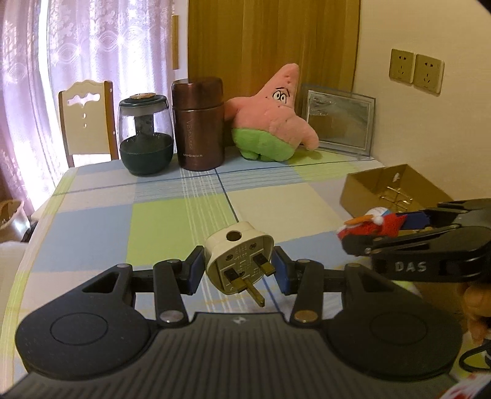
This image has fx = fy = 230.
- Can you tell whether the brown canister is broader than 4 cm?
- Yes
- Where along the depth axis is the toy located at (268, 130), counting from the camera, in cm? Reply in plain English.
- Roughly 47 cm from the viewpoint.
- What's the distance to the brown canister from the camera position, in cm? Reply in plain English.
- I'd say 42 cm.
